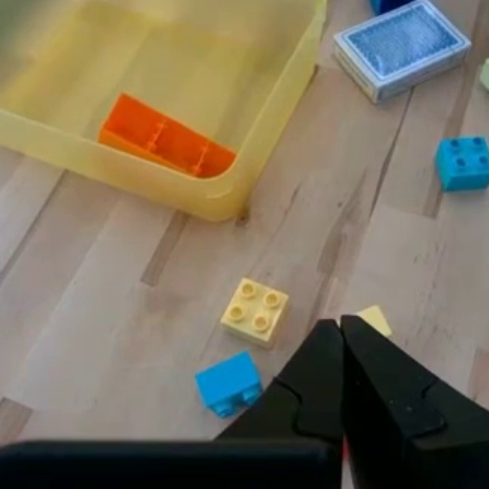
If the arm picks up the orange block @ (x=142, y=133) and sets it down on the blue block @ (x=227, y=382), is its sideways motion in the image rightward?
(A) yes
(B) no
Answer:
(A)
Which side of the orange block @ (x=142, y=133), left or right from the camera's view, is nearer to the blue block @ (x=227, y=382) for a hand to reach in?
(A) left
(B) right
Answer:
(B)
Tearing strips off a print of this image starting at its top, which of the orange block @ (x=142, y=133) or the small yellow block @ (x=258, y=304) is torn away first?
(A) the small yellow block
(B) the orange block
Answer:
(B)
